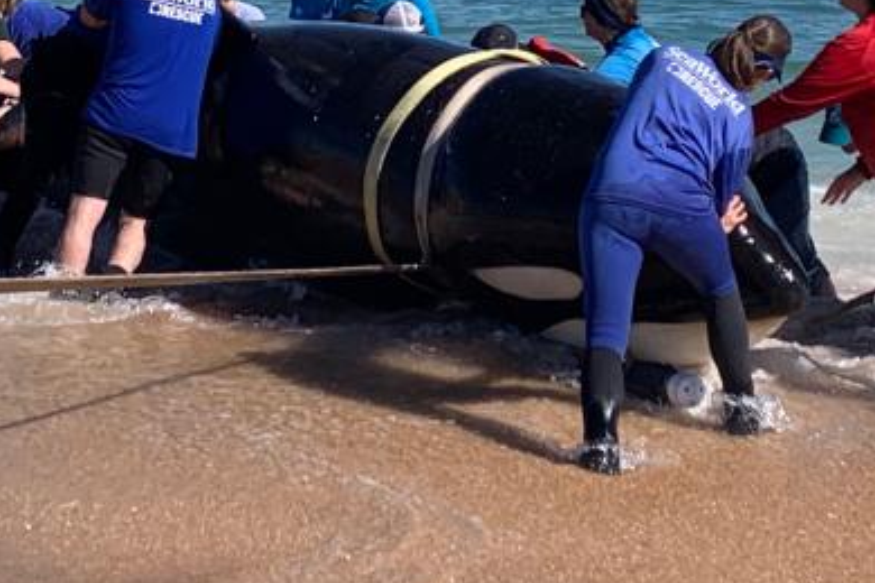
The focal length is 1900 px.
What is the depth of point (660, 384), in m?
6.059
